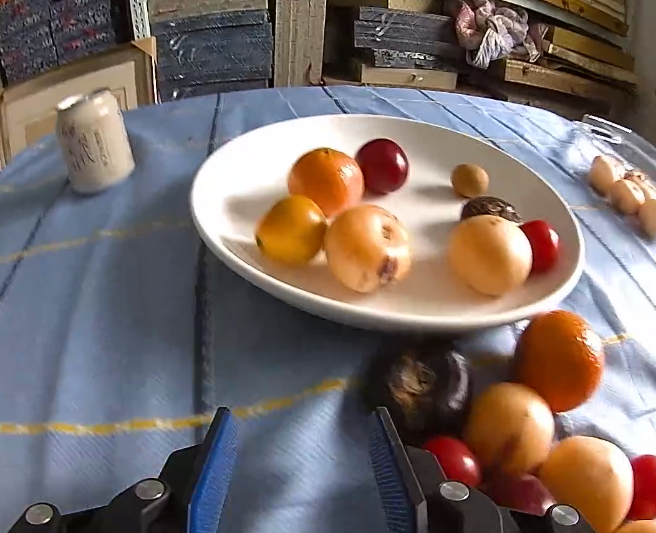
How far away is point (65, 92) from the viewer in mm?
963

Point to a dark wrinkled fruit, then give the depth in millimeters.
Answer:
(419,389), 145 millimeters

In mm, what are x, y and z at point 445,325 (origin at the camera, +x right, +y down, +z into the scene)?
(48, 23, 148)

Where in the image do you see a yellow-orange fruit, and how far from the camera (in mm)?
(291, 229), 192 mm

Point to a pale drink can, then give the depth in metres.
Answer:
[93,149], 0.279 metres

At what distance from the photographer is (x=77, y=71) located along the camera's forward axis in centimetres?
94.6

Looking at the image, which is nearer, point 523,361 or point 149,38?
point 523,361

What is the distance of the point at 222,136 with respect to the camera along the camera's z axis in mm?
401

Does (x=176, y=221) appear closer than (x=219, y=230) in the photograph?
No

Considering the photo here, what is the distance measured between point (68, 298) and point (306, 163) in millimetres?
174

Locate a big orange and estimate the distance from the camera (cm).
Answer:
(561, 361), 13.7 cm

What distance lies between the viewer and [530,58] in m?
1.09

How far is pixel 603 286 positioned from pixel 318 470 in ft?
0.77

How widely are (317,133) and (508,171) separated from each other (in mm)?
167

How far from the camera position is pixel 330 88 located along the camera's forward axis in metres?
0.58

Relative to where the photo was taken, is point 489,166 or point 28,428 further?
point 489,166

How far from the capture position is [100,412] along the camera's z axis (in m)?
0.15

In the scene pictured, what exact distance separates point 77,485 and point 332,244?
0.16m

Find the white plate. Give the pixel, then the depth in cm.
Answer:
(239, 207), 25.2 cm

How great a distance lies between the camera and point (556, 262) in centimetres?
20.4

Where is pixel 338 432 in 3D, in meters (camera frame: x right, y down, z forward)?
(0.005, 0.067, 0.145)

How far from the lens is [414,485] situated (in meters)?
0.07

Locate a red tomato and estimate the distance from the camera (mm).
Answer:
(541, 245), 201 mm
